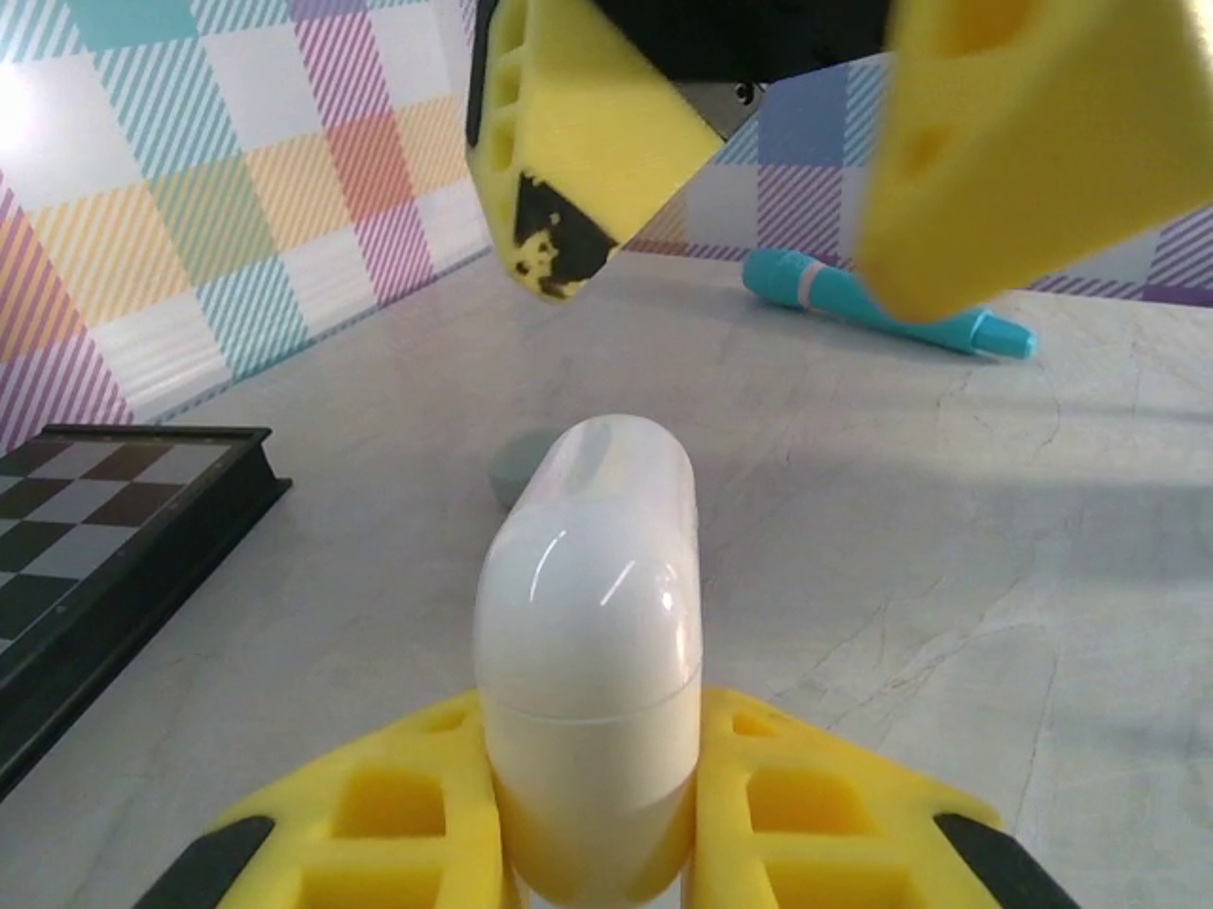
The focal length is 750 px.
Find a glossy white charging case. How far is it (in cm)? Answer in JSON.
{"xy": [584, 627], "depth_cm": 6.0}
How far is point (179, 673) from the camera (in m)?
0.36
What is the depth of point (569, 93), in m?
0.14
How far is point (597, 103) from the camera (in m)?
0.15
